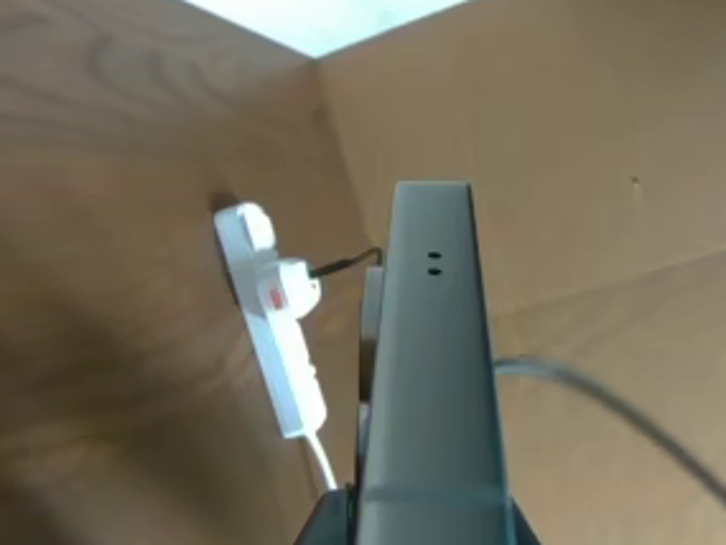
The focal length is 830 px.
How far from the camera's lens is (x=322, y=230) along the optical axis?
98.1cm

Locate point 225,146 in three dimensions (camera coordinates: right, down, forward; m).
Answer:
(-0.128, -0.119, 0.793)

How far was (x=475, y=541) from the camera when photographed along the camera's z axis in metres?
0.077

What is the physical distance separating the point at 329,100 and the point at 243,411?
0.573 m

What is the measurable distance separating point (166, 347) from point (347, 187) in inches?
21.96

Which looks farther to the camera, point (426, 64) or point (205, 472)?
point (426, 64)

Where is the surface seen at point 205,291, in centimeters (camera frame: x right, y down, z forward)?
(-12.4, 1.5, 67.8)

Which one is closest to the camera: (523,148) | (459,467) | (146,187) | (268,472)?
(459,467)

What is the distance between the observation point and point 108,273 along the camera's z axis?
0.564 metres

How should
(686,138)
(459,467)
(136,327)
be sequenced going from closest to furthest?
(459,467)
(136,327)
(686,138)

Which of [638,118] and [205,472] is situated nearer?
[205,472]

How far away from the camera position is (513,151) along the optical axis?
1054 millimetres

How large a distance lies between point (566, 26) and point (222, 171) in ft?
1.668

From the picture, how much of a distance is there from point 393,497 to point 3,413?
411mm

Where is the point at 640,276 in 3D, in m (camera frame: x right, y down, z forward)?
(0.351, 0.005, 1.017)

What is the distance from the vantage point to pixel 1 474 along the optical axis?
432 mm

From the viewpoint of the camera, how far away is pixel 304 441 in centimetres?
77.0

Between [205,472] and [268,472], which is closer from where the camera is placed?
[205,472]

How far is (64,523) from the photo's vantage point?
46.4 centimetres

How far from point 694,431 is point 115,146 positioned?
772 mm

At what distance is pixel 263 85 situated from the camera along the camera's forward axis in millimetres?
935

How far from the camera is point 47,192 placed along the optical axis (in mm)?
529

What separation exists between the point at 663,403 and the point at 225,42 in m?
0.679
